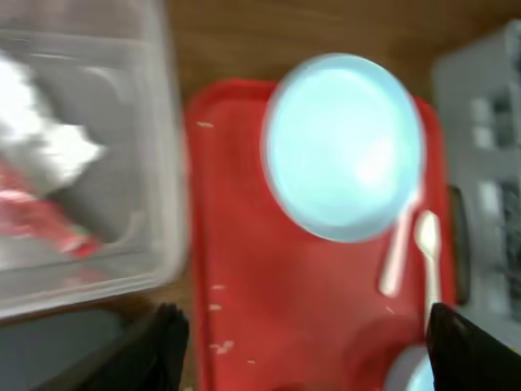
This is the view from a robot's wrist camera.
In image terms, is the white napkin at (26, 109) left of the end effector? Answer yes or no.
Yes.

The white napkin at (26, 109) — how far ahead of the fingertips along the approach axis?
7 inches.

